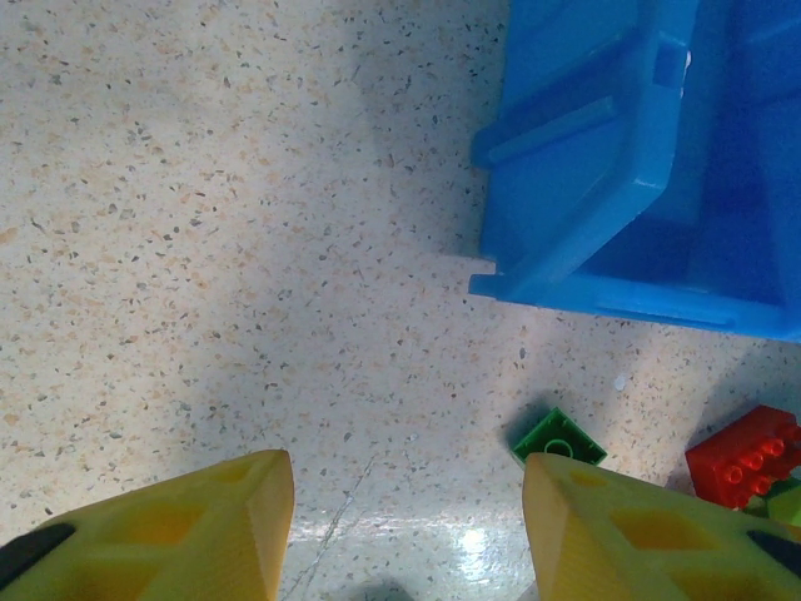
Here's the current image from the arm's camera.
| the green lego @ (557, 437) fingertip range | 169 mm. |
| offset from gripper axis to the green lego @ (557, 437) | 74 mm right, 97 mm down. |
